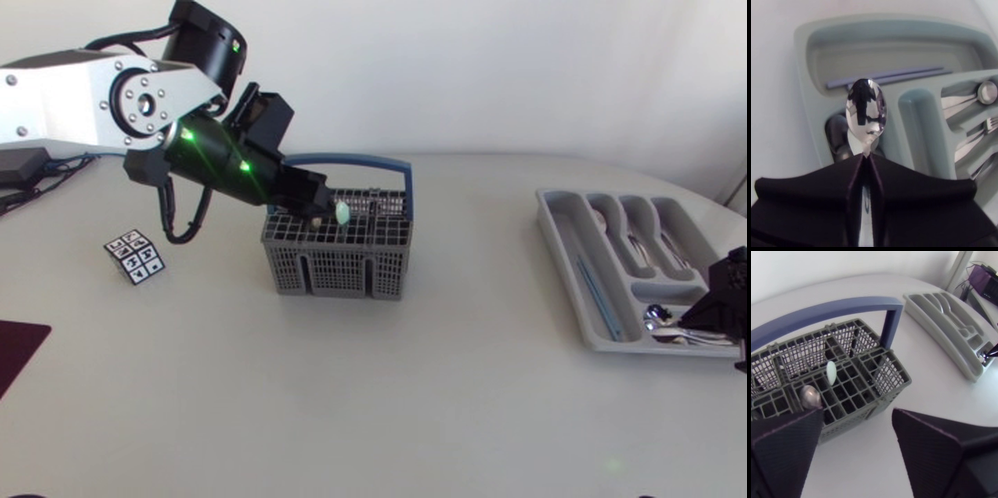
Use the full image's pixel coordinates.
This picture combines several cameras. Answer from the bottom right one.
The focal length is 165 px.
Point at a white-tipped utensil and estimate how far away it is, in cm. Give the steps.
Pixel: (830, 371)
Edges: (831, 361), (831, 385)
Size in pixels = 385 − 361 = 24 px
Actual size ≈ 2.9 cm
Depth = focal length × actual size / size in pixels = 165 × 2.9 / 24 = 19.9 cm
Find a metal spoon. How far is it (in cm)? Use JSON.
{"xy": [810, 397], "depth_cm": 17.2}
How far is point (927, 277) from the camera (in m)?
0.965
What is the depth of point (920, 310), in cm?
45.9
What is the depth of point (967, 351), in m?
0.442
